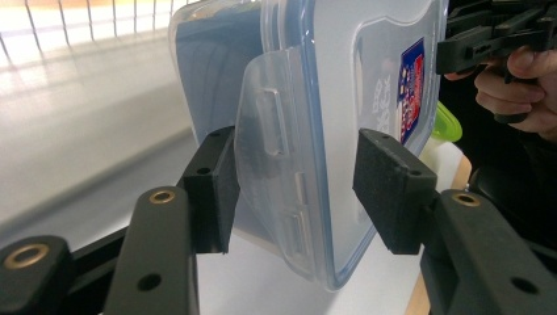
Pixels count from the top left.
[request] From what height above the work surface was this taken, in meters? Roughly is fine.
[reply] 0.22 m
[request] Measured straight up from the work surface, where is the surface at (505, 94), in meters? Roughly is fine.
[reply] 0.16 m
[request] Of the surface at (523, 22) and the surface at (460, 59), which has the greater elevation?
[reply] the surface at (523, 22)
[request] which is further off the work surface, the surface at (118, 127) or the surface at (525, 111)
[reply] the surface at (525, 111)
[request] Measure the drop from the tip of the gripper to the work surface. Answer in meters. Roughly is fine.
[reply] 0.14 m
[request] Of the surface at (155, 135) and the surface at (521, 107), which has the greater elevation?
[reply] the surface at (521, 107)
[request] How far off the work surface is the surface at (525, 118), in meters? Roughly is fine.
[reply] 0.15 m
